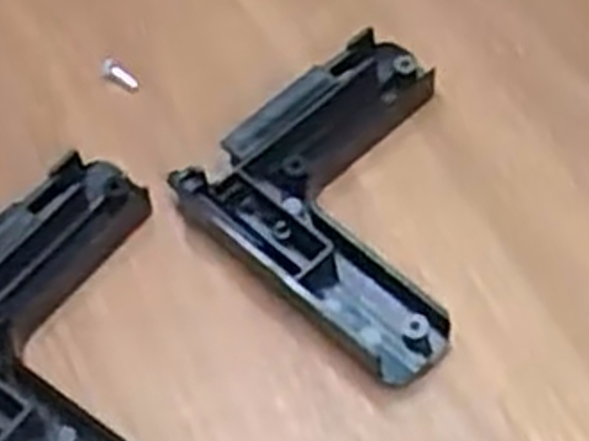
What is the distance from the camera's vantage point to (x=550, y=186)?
1.002 feet

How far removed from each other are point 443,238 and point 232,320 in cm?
5.5

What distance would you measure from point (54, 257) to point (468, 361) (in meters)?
0.101

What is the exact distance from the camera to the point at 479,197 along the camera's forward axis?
306 millimetres

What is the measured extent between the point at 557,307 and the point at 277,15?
0.403 feet

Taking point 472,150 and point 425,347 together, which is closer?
point 425,347

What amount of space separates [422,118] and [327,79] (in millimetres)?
27

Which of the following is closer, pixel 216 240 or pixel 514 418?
pixel 514 418

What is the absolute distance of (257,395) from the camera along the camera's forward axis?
0.281m

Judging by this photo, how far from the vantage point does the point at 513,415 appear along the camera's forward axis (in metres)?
0.272

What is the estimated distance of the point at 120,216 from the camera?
0.305 m

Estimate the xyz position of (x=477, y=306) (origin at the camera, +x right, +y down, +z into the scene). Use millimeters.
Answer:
(43, 20, 288)

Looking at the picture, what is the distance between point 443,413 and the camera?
0.274m

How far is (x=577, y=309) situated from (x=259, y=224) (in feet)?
0.255

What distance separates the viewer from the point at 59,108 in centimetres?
33.4

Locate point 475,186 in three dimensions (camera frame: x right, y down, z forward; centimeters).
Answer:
(4.5, -0.8, 30.7)

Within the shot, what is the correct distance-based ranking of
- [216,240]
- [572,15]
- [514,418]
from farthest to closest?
[572,15] > [216,240] > [514,418]

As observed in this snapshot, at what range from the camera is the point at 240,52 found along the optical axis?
1.135 ft

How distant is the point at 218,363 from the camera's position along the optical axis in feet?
0.943

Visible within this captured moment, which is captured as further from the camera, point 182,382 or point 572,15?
point 572,15

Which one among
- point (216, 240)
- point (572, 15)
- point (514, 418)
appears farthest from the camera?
point (572, 15)

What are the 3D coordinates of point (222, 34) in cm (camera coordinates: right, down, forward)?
(-2.0, -5.3, 35.0)

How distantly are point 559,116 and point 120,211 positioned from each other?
115 mm
